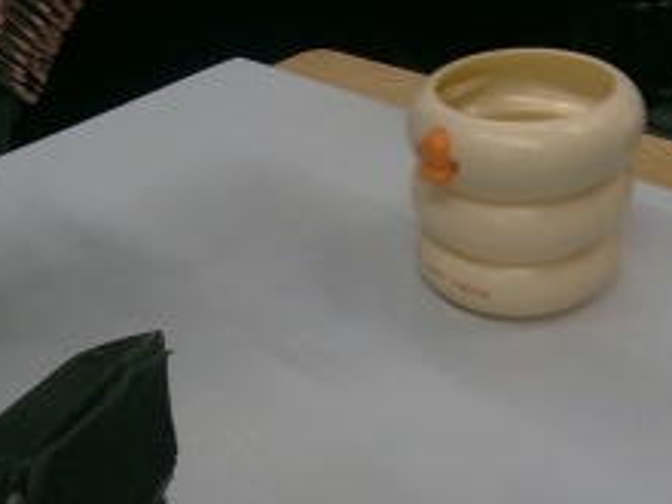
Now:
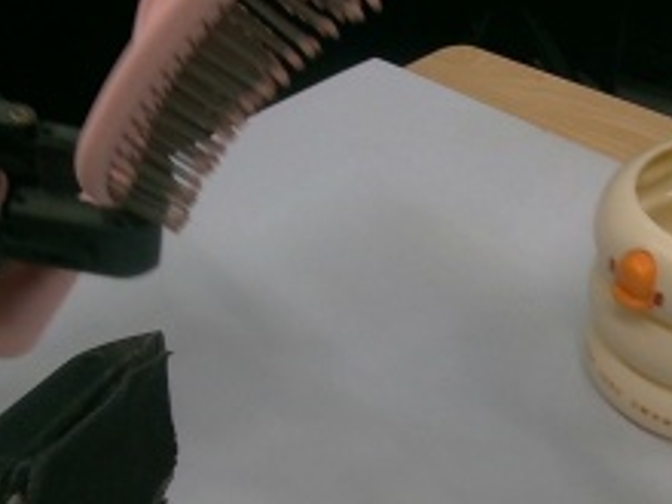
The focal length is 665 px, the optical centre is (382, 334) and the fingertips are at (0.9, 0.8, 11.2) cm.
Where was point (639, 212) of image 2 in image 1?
[436, 101]
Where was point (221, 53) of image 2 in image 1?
out of view
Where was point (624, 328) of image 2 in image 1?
[435, 208]
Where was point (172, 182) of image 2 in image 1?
[21, 43]
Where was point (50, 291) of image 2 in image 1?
out of view
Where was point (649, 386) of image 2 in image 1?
[465, 264]
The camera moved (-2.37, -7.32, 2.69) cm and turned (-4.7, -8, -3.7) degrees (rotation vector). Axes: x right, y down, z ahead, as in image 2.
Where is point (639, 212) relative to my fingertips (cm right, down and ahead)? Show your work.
Same point in image 1: (436, 101)
Lens distortion: small
Without the rotation = (436, 101) rotated by (4.7, 8, 3.7) degrees = (552, 39)
Disparity in y = 39 - 212 = -173 px
Pixels from centre = 39 - 334 = -295 px
Depth = (focal length * move down - pixels from centre * move ahead) / disparity = (665 * (-7.32) - (-295) * 2.69) / (-173) = (-4867.8 - (-793.55)) / (-173) = -4074.25 / (-173) = 23.6 cm
Right of the camera = (x - centre x) * depth / focal length = (639 - 382) * 23.6 / 665 = 9.1 cm
Down from the camera = (y - centre y) * depth / focal length = (212 - 334) * 23.6 / 665 = -4.3 cm
Offset = (right, down, depth) - fingertips = (9.1, -4.3, 23.6) - (0.9, 0.8, 11.2) = (8.2, -5.1, 12.4) cm
Is that point where the fingertips would close? no
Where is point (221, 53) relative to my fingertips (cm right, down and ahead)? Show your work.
Same point in image 1: out of view, so can't triangulate
Depth by eye: about 14.3 cm
Right of the camera = (x - centre x) * depth / focal length = (221 - 382) * 14.3 / 665 = -3.5 cm
Down from the camera = (y - centre y) * depth / focal length = (53 - 334) * 14.3 / 665 = -6.0 cm
Offset = (right, down, depth) - fingertips = (-3.5, -6.0, 14.3) - (0.9, 0.8, 11.2) = (-4.4, -6.8, 3.1) cm
Is that point where the fingertips would close? no
